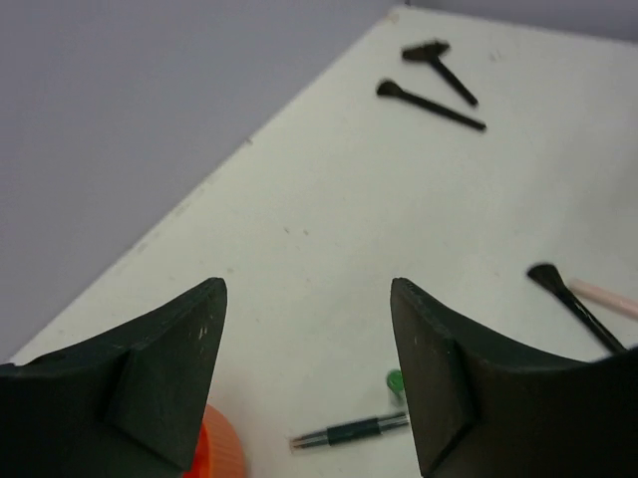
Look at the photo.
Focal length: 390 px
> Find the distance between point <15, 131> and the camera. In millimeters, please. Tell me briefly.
Point <15, 131> lies at roughly 398 millimeters from the camera.
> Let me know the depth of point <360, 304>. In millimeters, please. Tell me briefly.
Looking through the camera, point <360, 304> is about 437 millimeters away.
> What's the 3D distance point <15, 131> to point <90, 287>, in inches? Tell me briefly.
The distance of point <15, 131> from point <90, 287> is about 8.7 inches.
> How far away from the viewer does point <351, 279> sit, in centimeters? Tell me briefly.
From where the picture was taken, point <351, 279> is about 45.6 centimeters away.
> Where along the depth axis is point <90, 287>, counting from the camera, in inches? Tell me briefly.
The camera sees point <90, 287> at a depth of 20.9 inches.
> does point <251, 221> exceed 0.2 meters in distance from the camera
Yes.
